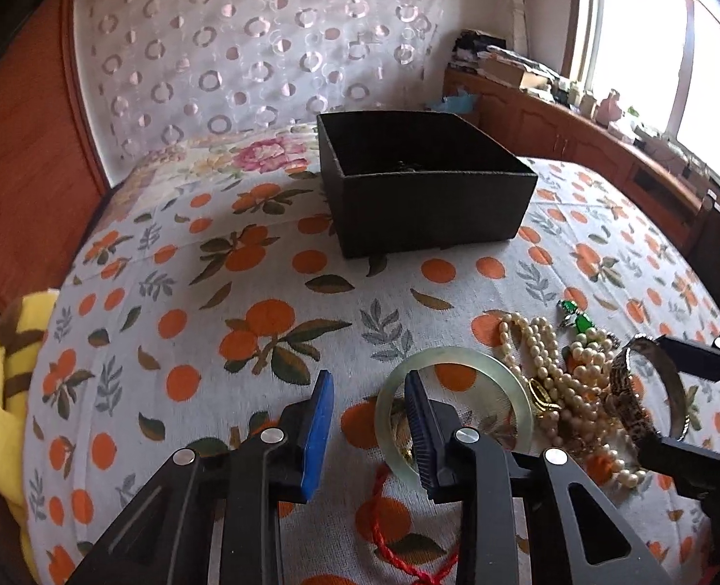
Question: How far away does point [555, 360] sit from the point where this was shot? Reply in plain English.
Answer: Estimated at 13.2cm.

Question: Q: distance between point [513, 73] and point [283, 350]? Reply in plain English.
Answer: ~187.9cm

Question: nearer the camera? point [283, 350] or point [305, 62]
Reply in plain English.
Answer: point [283, 350]

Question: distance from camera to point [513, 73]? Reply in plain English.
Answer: I'd estimate 118.2cm.

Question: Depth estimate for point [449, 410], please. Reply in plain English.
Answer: 8.9cm.

